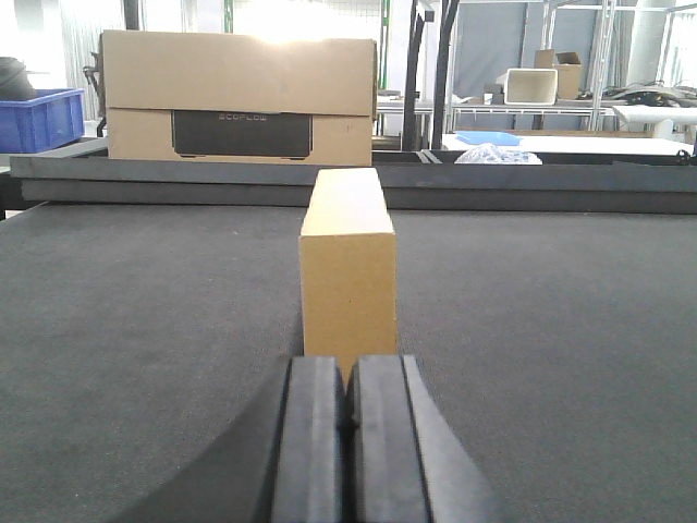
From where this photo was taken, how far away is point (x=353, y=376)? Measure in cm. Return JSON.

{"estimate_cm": 10.7}

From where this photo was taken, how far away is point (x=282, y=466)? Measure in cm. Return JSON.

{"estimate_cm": 8.2}

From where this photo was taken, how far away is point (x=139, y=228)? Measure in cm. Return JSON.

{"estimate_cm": 83.4}

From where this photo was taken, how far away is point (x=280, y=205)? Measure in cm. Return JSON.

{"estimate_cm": 97.5}

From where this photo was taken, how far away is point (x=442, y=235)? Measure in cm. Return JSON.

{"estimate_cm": 82.2}

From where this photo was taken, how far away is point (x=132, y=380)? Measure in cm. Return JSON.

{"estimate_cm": 42.4}

